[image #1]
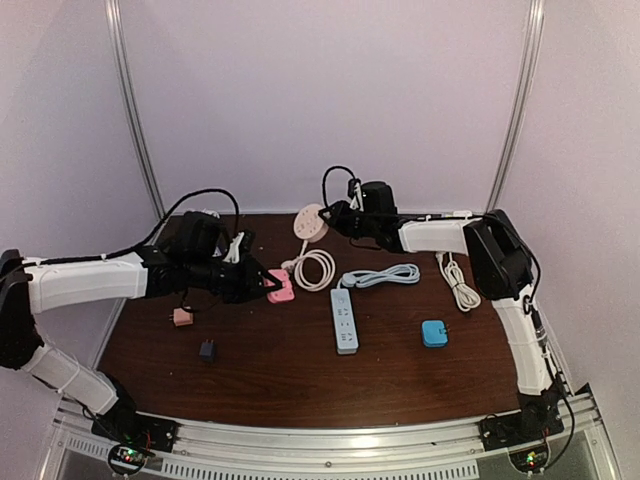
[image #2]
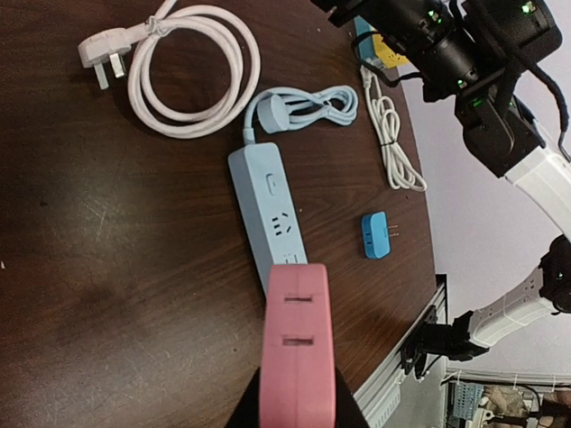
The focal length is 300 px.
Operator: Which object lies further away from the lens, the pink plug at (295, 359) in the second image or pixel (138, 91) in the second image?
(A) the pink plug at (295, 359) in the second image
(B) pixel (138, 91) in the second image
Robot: (B)
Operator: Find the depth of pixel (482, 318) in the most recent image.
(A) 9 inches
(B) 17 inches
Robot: (B)
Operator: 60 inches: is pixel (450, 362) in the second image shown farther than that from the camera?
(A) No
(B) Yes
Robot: (A)
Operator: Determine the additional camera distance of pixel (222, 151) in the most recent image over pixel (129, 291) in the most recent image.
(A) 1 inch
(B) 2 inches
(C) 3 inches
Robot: (C)
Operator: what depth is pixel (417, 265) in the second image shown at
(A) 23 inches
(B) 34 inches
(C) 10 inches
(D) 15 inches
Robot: (A)
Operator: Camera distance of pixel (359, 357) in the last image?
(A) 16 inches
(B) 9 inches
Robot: (A)
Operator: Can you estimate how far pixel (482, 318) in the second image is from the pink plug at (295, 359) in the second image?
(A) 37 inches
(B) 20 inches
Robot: (B)
